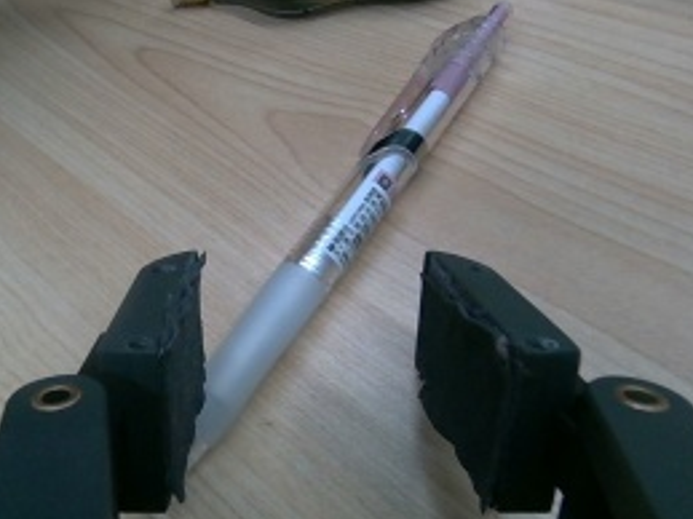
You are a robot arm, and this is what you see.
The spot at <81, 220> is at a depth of 14 cm.
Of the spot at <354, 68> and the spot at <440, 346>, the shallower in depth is the spot at <440, 346>.
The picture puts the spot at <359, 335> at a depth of 12 cm.
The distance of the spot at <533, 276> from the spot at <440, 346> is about 4 cm.
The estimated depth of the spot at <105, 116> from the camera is 17 cm.
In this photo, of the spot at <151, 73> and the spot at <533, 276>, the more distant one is the spot at <151, 73>.
